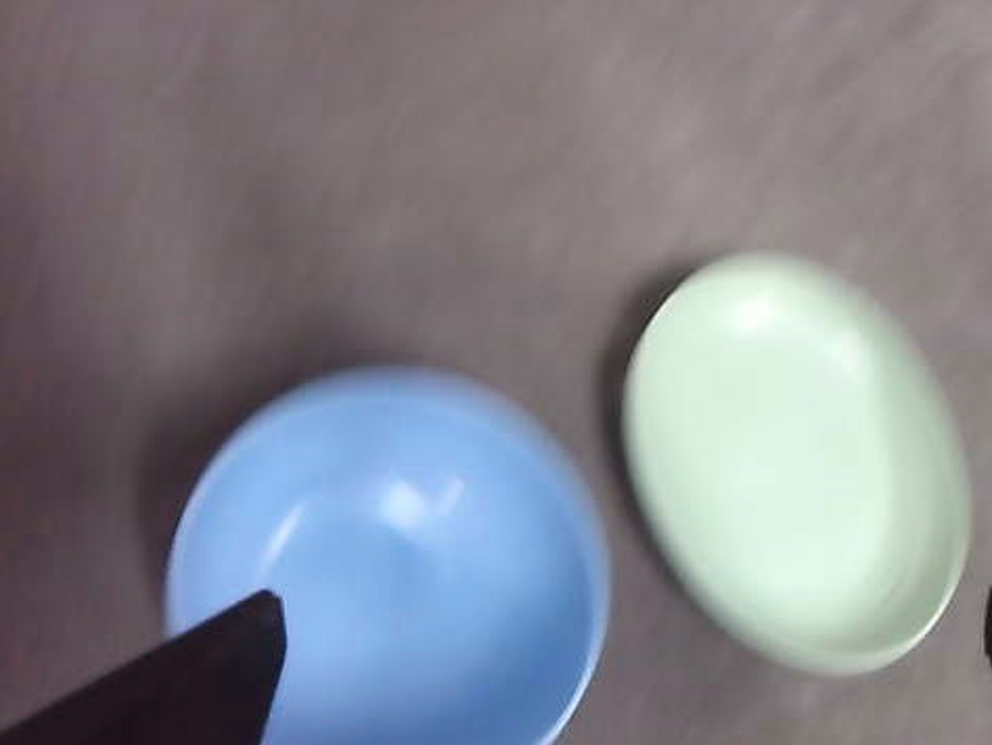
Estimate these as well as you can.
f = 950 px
What is the forward (approach-axis) distance from the jaw tips to the blue bowl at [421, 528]?
Roughly 211 millimeters
Before grasping the green plate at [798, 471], does the gripper need to go left?
No
The blue bowl sits on which side of the fingers, left or right?
Left
